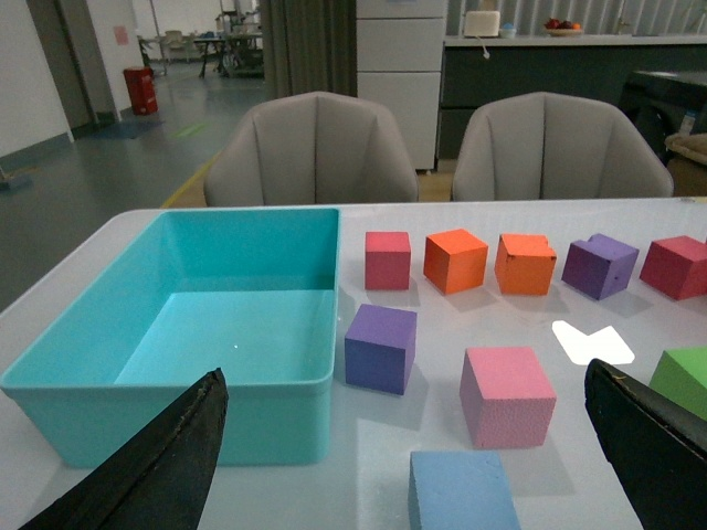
The surface at (528,264) vs the surface at (259,459): how much deeper into the scene is the first? It's 193 mm deeper.
Say the depth of the surface at (297,499). Roughly 338 mm from the viewpoint.
farther from camera: the surface at (348,427) than the surface at (139,358)? Nope.
I wonder if the surface at (348,303) is further away from the camera than the surface at (389,182). Nope.
What is the true 3D distance from the surface at (348,427) to the surface at (389,182)? They're about 662 mm apart.
Distance from the surface at (348,303) to the surface at (259,459)? It comes to 254 mm.
